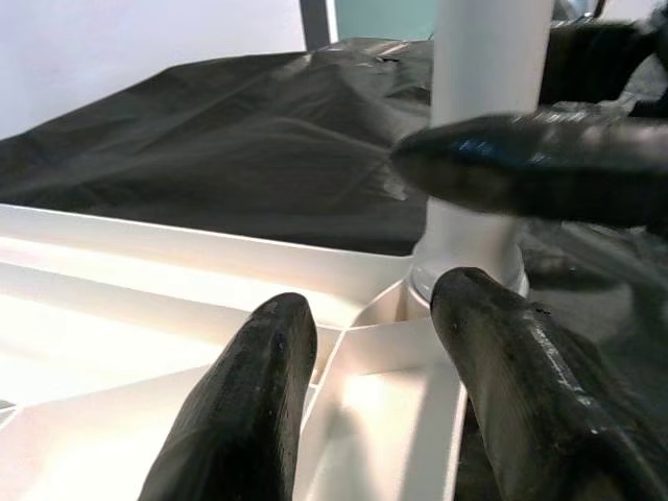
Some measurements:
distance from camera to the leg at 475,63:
0.132 m.
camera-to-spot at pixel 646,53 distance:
0.141 m.
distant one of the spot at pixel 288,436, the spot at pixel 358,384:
The spot at pixel 358,384.
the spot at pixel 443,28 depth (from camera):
0.136 m.
